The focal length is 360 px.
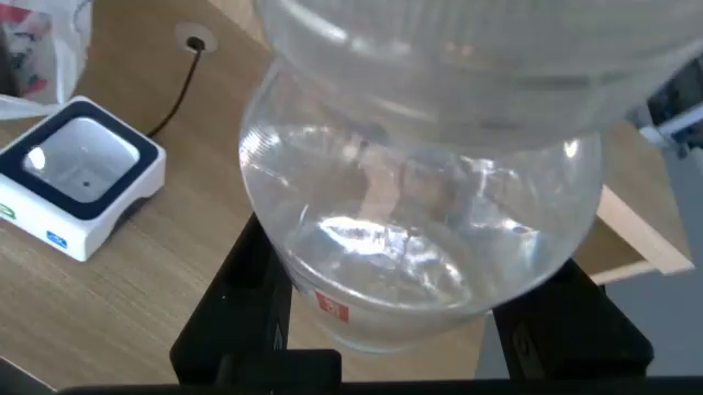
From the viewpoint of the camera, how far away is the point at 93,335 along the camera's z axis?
301 millimetres

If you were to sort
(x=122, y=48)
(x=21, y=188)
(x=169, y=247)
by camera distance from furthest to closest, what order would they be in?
(x=122, y=48) > (x=169, y=247) > (x=21, y=188)

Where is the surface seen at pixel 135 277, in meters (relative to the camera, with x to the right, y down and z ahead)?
(-0.209, 0.081, 0.337)

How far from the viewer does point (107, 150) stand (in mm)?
319

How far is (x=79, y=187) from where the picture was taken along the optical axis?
297 millimetres

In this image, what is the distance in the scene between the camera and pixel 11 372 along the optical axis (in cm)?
27.0

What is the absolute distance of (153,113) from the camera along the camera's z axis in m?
0.43

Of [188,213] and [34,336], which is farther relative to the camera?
[188,213]

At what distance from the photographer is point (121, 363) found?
302mm

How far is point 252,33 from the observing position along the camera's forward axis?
0.55m

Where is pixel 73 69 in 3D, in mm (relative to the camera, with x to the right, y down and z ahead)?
(-257, -114, 322)

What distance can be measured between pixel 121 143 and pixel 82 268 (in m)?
0.12

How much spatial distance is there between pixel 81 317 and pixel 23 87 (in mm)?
212

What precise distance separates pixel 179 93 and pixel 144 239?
204 millimetres

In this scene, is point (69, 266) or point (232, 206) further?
point (232, 206)

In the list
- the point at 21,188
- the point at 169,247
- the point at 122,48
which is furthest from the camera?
the point at 122,48

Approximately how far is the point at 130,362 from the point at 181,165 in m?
0.21

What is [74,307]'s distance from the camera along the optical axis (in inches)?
11.93

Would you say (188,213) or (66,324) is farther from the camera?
(188,213)

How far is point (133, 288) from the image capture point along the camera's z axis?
332 mm

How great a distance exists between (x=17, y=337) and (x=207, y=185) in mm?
210

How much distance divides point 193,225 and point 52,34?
8.51 inches

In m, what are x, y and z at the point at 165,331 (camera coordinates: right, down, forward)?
(-0.175, 0.130, 0.328)
